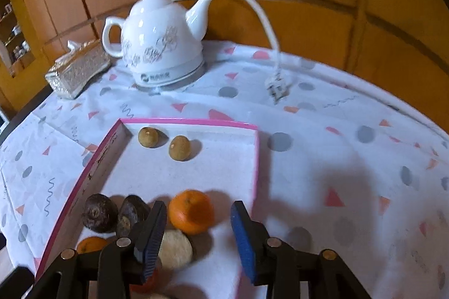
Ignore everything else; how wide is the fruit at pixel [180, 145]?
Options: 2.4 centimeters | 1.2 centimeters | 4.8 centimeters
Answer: 2.4 centimeters
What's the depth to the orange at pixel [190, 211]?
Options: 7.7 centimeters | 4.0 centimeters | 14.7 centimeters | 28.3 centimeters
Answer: 14.7 centimeters
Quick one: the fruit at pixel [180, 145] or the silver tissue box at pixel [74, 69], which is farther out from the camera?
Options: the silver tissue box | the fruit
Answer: the silver tissue box
